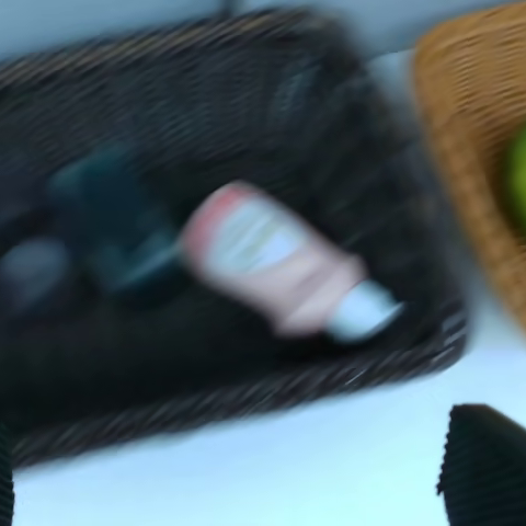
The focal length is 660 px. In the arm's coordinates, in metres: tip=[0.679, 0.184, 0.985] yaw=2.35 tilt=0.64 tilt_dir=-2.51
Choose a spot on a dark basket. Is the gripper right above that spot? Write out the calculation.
Dark basket: pixel (217, 395)
Spot straight below the gripper: (175, 426)
Gap right in the image ≈ 0.018 m
Gap up in the image ≈ 0.012 m
Image right, in the arm's axes = (cos(yaw), sin(yaw)) = (cos(2.35), sin(2.35)) = (-0.703, 0.711)
Image up, in the arm's axes = (-sin(yaw), cos(yaw)) = (-0.711, -0.703)
Move = gap right * image right + gap up * image up = 0.018 * (-0.703, 0.711) + 0.012 * (-0.711, -0.703) = (-0.021, 0.004) m
Target = tip + move = (0.679, 0.184) + (-0.021, 0.004) = (0.658, 0.188) m
Length of the move = sqrt((-0.021)^2 + 0.004^2) = 0.021 m
Lined up (within 0.02 m)? 0.021 >= 0.02, so no
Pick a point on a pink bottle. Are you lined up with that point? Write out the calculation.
Pink bottle: pixel (276, 263)
Spot straight below the gripper: (175, 426)
Gap right in the image ≈ 0.053 m
Gap up in the image ≈ 0.080 m
Image right, in the arm's axes = (cos(yaw), sin(yaw)) = (cos(2.35), sin(2.35)) = (-0.703, 0.711)
Image up, in the arm's axes = (-sin(yaw), cos(yaw)) = (-0.711, -0.703)
Move = gap right * image right + gap up * image up = 0.053 * (-0.703, 0.711) + 0.080 * (-0.711, -0.703) = (-0.094, -0.019) m
Target = tip + move = (0.679, 0.184) + (-0.094, -0.019) = (0.585, 0.165) m
Length of the move = sqrt((-0.094)^2 + (-0.019)^2) = 0.096 m
Lined up (within 0.02 m)? 0.096 >= 0.02, so no
